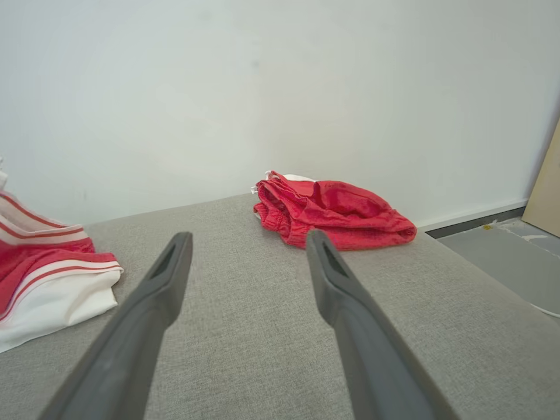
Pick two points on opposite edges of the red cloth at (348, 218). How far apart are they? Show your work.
Physical size ≈ 19.6 cm
Endpoints: (255, 205), (416, 229)
Size in the image = √((416 - 255)² + (229 - 205)²) = 163 px
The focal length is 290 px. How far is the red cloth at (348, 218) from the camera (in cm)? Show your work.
Distance = focal length × physical size / size in the image = 290 × 19.6 / 163 = 34.9 cm
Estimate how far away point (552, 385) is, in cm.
17.6
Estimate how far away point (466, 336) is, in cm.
21.7
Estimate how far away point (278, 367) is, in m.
0.205
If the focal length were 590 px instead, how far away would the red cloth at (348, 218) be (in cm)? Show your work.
Distance = focal length × physical size / size in the image = 590 × 19.6 / 163 = 70.9 cm
